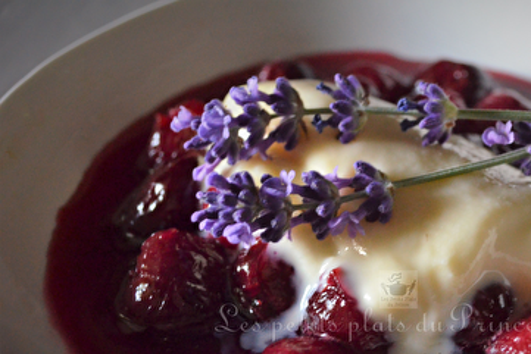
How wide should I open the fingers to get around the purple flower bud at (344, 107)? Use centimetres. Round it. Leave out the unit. 1
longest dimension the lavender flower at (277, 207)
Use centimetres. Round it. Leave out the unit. 3
